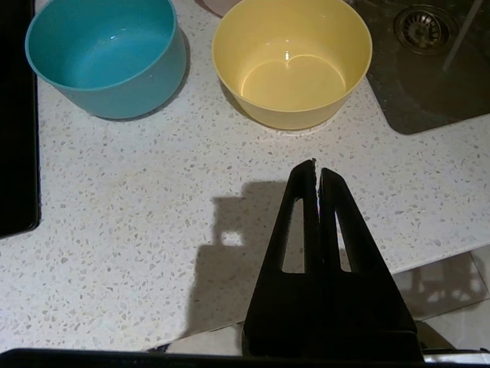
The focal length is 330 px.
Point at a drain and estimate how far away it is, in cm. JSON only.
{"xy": [424, 26], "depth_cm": 32.2}
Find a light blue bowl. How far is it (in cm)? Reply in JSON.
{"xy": [104, 45], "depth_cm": 31.2}
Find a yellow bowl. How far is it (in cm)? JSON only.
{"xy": [293, 44], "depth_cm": 31.1}
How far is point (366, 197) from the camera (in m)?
0.267
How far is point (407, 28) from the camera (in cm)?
32.2
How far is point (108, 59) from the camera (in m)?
0.309
